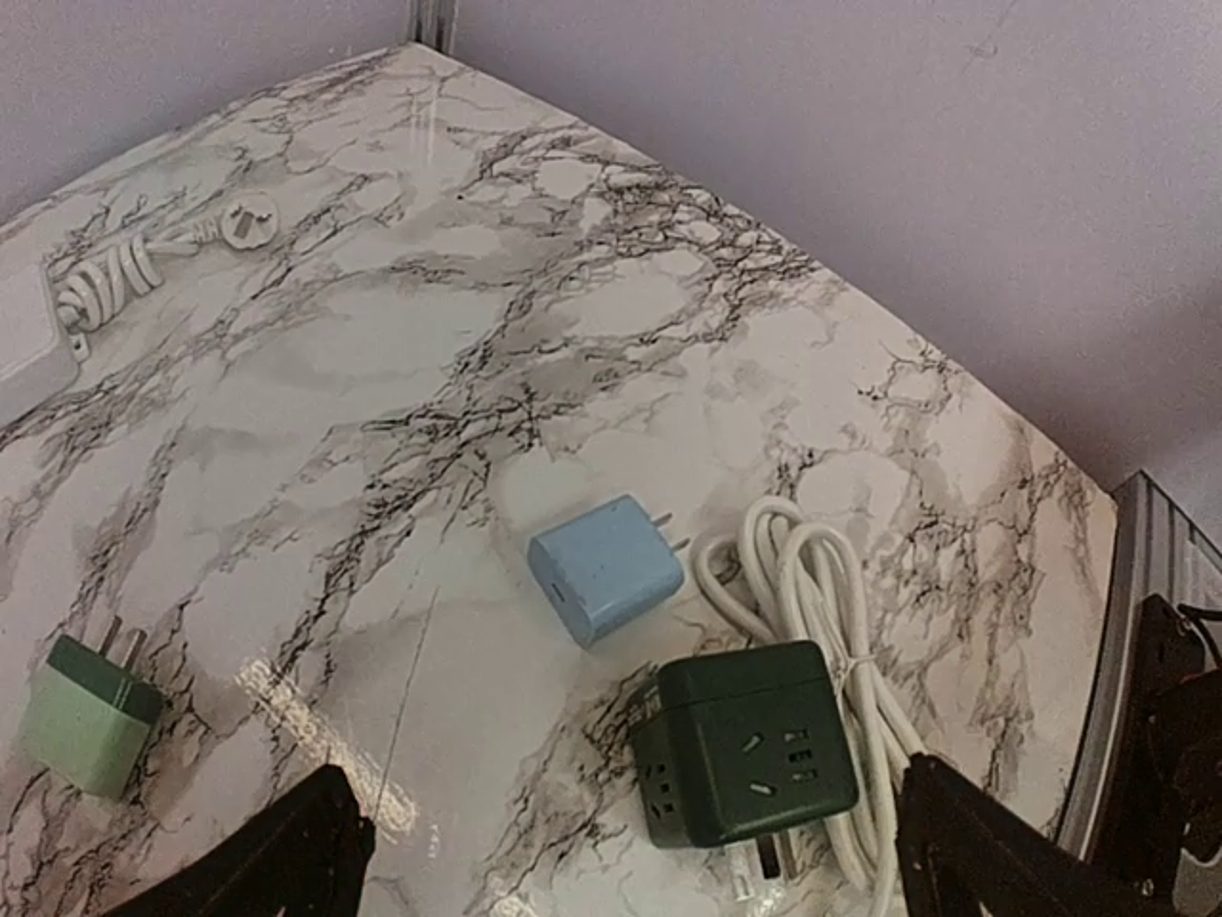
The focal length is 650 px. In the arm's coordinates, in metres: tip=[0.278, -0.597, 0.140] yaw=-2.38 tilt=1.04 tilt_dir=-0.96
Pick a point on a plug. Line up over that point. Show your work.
Plug: at (604, 564)
Spot straight below the gripper: (539, 833)
Offset right in the image ≈ 0.016 m
Offset up in the image ≈ 0.092 m
Image right, in the arm's axes = (cos(yaw), sin(yaw)) = (cos(-2.38), sin(-2.38)) = (-0.724, -0.690)
Image up, in the arm's axes = (-sin(yaw), cos(yaw)) = (0.690, -0.724)
Move = offset right × image right + offset up × image up = 0.016 × (-0.724, -0.690) + 0.092 × (0.690, -0.724) = (0.052, -0.078) m
Goal = tip + move = (0.278, -0.597) + (0.052, -0.078) = (0.330, -0.675) m
Distance to move = √(0.052² + (-0.078)²) = 0.094 m
Lined up already (within 0.02 m)? 0.094 ≥ 0.02, so no
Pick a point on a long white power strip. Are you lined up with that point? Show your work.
Long white power strip: at (100, 295)
Spot straight below the gripper: (539, 833)
Offset right in the image ≈ -0.245 m
Offset up in the image ≈ 0.201 m
Image right, in the arm's axes = (cos(yaw), sin(yaw)) = (cos(-2.38), sin(-2.38)) = (-0.724, -0.690)
Image up, in the arm's axes = (-sin(yaw), cos(yaw)) = (0.690, -0.724)
Move = offset right × image right + offset up × image up = -0.245 × (-0.724, -0.690) + 0.201 × (0.690, -0.724) = (0.316, 0.024) m
Goal = tip + move = (0.278, -0.597) + (0.316, 0.024) = (0.594, -0.573) m
Distance to move = √(0.316² + 0.024²) = 0.317 m
Lined up (within 0.02 m)? 0.317 ≥ 0.02, so no
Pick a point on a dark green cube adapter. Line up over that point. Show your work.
Dark green cube adapter: at (739, 746)
Spot straight below the gripper: (539, 833)
Offset right in the image ≈ 0.050 m
Offset up in the image ≈ 0.023 m
Image right, in the arm's axes = (cos(yaw), sin(yaw)) = (cos(-2.38), sin(-2.38)) = (-0.724, -0.690)
Image up, in the arm's axes = (-sin(yaw), cos(yaw)) = (0.690, -0.724)
Move = offset right × image right + offset up × image up = 0.050 × (-0.724, -0.690) + 0.023 × (0.690, -0.724) = (-0.020, -0.051) m
Goal = tip + move = (0.278, -0.597) + (-0.020, -0.051) = (0.258, -0.648) m
Distance to move = √((-0.020)² + (-0.051)²) = 0.055 m
Lined up already (within 0.02 m)? 0.055 ≥ 0.02, so no
